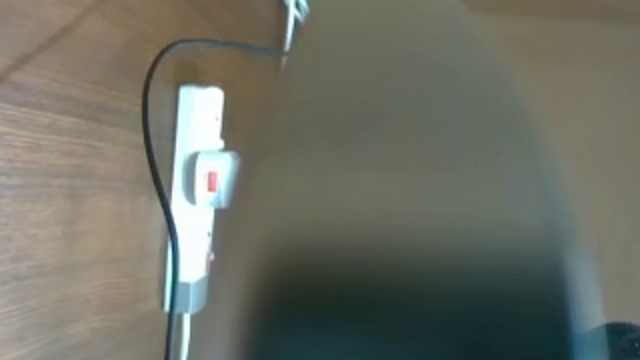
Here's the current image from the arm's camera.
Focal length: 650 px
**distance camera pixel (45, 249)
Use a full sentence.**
The camera sees pixel (45, 249) at a depth of 410 mm.

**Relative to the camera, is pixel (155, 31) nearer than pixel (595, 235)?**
yes

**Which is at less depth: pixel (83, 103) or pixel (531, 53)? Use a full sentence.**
Looking at pixel (83, 103) and pixel (531, 53), what sits nearer the lens is pixel (83, 103).

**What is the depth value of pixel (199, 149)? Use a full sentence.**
In camera coordinates, pixel (199, 149) has a depth of 581 mm.

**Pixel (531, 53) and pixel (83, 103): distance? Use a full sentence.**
distance from pixel (531, 53) to pixel (83, 103) is roughly 682 mm

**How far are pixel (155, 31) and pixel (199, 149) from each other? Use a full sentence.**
Going straight from pixel (155, 31) to pixel (199, 149) covers 110 mm.

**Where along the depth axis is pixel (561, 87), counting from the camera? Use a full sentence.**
The image puts pixel (561, 87) at a depth of 915 mm.

